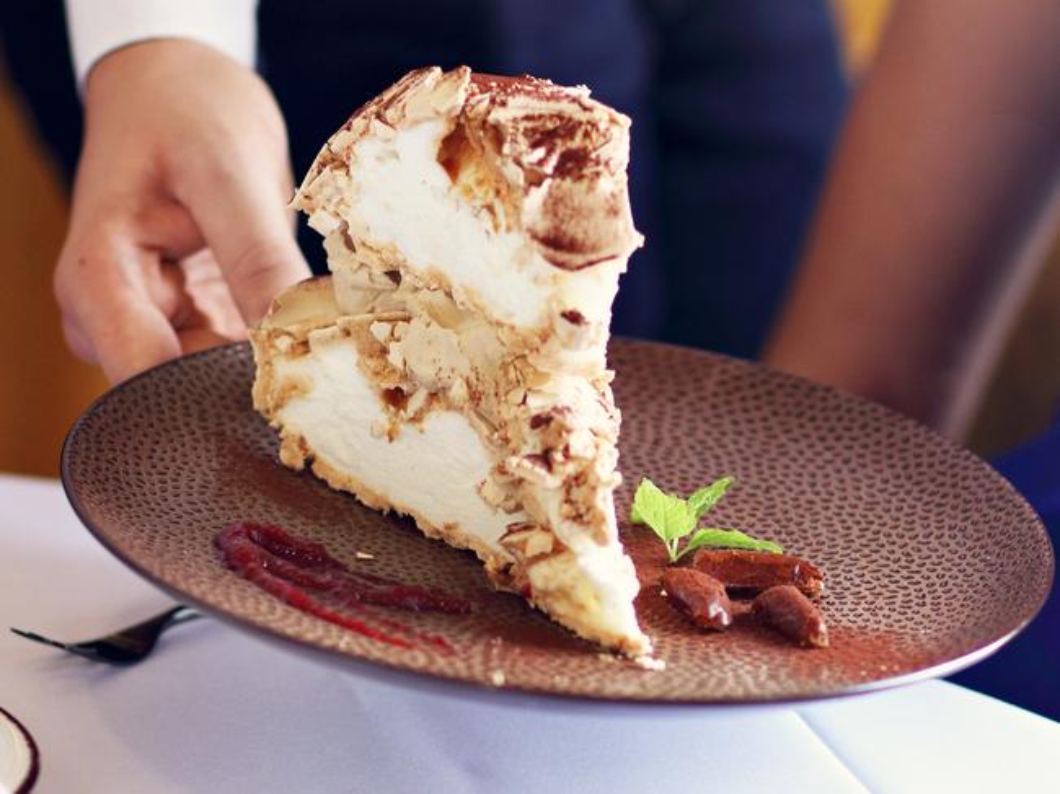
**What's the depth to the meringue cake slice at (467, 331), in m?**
About 0.609 m from the camera.

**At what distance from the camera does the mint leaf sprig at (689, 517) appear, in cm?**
It's about 61.6 cm away.

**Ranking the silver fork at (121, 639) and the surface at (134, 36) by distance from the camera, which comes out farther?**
The surface at (134, 36).

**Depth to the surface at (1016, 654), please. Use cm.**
That's 68.2 cm.

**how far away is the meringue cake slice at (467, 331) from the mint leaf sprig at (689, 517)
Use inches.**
It comes to 3.3 in.

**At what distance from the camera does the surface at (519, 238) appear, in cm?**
About 57.6 cm from the camera.

